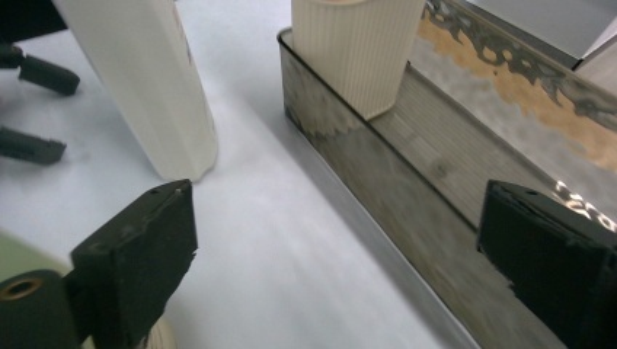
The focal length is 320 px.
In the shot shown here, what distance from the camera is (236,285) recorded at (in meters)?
0.203

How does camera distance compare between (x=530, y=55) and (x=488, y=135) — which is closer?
(x=530, y=55)

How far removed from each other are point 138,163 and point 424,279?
0.232 meters

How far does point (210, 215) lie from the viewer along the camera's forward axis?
0.231m

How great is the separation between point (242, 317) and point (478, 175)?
0.208 metres

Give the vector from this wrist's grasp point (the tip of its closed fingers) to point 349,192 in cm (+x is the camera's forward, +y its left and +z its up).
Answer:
(13.3, -2.4, -0.8)

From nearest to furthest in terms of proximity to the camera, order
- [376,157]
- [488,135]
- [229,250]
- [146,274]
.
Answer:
[146,274], [376,157], [229,250], [488,135]

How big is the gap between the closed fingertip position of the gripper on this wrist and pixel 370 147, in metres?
0.083

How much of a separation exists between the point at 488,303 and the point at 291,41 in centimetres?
20.3

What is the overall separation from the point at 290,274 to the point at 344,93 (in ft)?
0.438

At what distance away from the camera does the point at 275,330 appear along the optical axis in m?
0.189

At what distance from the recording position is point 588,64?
136.2 cm

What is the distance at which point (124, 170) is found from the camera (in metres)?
0.251

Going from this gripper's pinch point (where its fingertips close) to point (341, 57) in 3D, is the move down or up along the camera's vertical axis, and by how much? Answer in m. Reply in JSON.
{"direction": "up", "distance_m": 0.083}

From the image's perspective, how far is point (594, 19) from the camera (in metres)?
1.189

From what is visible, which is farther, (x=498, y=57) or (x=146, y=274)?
(x=498, y=57)

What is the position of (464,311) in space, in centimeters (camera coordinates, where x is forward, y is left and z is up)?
(18.0, -9.0, -7.9)

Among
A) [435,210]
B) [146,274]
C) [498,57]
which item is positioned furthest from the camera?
[498,57]

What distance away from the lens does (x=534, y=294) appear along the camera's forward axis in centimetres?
7.4

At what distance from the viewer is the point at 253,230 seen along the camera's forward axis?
22.5cm

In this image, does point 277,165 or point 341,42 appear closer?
point 341,42

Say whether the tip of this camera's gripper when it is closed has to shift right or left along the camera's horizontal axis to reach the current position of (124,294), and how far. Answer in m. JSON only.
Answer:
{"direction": "left", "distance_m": 0.044}

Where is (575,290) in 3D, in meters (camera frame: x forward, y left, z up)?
(0.063, -0.054, -0.023)

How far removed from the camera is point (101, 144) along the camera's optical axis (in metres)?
0.266

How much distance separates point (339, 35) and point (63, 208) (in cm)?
23.2

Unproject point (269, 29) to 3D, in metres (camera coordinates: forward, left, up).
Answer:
(0.365, 0.044, 0.167)

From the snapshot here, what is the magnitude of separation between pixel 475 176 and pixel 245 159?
0.615ft
